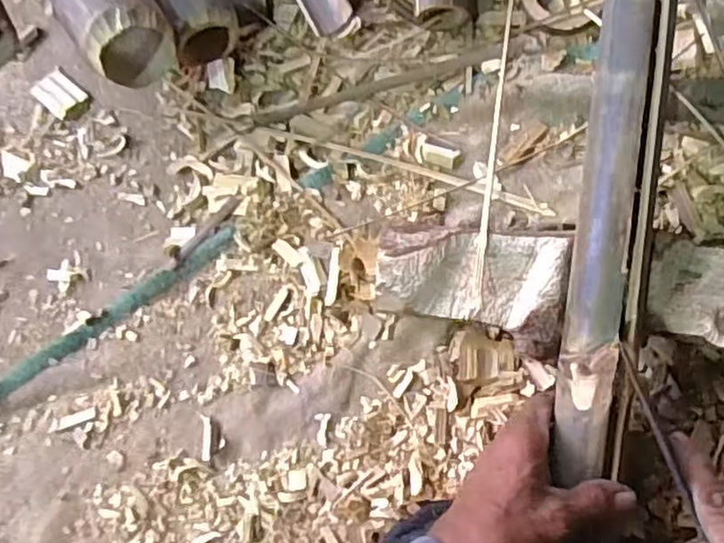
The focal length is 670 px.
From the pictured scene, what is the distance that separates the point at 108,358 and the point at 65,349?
1.44 inches

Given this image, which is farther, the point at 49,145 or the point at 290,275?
the point at 49,145

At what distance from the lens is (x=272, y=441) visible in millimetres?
553

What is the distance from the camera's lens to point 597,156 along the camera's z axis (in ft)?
1.428

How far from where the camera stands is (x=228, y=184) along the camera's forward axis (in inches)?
23.09

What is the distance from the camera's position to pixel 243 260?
1.886 ft

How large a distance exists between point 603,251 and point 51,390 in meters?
0.452

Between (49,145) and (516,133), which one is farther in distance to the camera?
(49,145)

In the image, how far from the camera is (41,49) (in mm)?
649

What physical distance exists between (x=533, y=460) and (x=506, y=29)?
344mm

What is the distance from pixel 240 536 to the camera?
1.787ft

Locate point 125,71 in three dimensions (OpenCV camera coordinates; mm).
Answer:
(-165, -145, 528)

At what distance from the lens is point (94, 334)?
1.949 ft

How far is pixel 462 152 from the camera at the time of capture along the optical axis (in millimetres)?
545

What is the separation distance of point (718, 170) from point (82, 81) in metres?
0.540

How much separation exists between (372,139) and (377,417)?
0.228m

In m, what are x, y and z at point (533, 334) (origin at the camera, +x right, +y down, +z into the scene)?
(0.128, 0.046, 0.478)

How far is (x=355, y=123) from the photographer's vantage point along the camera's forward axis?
572 millimetres

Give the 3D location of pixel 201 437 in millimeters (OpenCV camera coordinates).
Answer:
(-121, 132, 564)

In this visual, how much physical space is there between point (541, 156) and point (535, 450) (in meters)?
0.242
